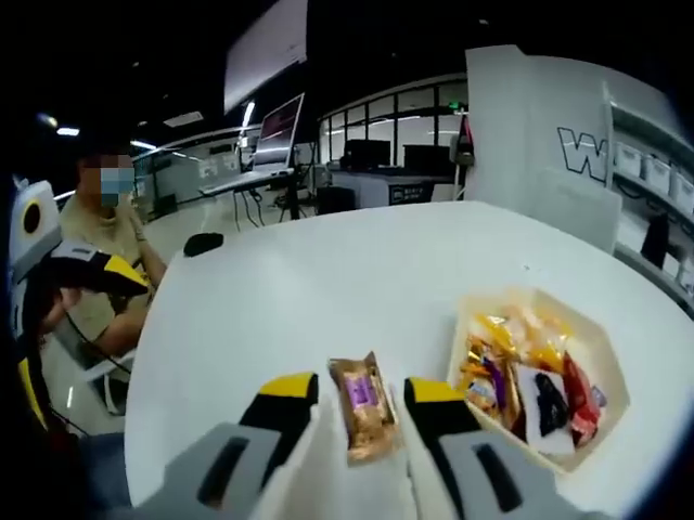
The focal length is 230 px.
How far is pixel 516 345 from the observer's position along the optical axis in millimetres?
162

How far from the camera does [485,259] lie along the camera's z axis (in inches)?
14.80

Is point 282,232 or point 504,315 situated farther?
point 282,232

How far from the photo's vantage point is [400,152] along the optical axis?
3594 millimetres

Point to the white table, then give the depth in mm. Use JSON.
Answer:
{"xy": [325, 283], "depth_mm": 301}

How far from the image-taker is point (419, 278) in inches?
12.35

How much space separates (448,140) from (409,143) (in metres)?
0.79

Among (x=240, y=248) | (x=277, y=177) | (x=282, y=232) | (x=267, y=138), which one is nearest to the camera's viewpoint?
(x=240, y=248)

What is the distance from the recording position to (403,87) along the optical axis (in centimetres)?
284.4

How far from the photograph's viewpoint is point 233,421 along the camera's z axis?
4.82 inches

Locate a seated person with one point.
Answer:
[103, 238]

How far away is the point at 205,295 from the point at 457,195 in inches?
102.37

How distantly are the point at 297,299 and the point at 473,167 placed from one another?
253.3 centimetres

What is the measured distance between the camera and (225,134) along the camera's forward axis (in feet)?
14.20

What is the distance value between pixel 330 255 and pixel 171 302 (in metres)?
0.27

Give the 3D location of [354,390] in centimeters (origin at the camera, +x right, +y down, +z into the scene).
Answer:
(-0.3, 8.3, 14.1)

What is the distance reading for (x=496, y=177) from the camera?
6.244 feet

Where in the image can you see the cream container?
(601, 358)

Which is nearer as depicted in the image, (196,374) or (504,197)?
(196,374)

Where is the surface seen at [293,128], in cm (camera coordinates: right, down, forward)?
(-18.5, -40.8, 53.7)
